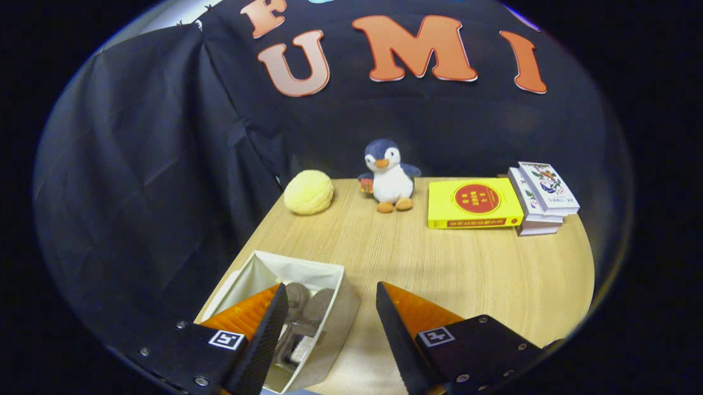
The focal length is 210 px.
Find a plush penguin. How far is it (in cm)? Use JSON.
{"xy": [391, 173], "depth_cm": 55.6}
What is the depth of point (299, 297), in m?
0.389
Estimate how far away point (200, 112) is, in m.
0.799
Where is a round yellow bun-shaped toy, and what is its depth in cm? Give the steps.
Pixel: (311, 187)
Edges: (284, 192), (333, 192)
Apparent size = 333 - 284 = 49 px
True size ≈ 16.0 cm
Distance = focal length * true size / apparent size = 210 * 16.0 / 49 = 68.6 cm
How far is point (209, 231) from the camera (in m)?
0.942
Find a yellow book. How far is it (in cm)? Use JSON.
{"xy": [470, 203], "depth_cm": 45.8}
